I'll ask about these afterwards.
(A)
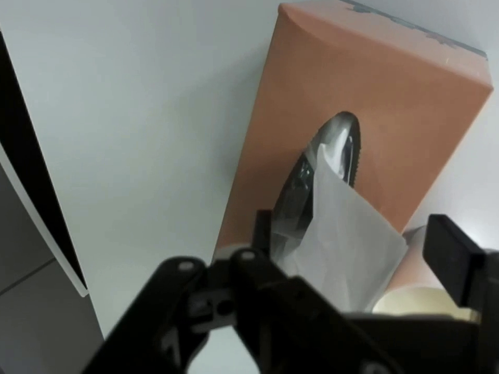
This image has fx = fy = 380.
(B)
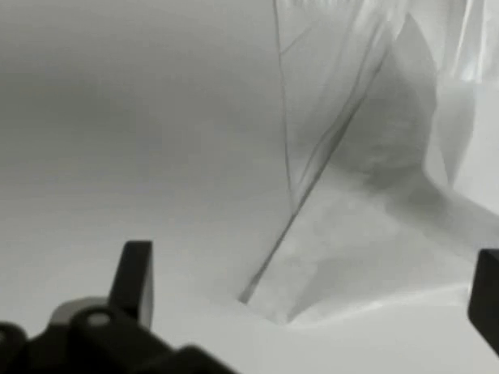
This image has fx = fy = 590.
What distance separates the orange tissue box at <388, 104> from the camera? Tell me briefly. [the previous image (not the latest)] Depth: 19.6 centimetres.
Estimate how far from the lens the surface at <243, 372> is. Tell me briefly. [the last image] That's 41.8 centimetres.
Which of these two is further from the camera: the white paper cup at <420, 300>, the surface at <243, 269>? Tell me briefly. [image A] The white paper cup at <420, 300> is deeper.
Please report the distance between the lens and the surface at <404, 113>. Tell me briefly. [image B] I'd say 32.2 centimetres.
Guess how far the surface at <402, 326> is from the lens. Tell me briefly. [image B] Around 37.9 centimetres.
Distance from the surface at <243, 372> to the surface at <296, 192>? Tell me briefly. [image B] ~14.7 centimetres
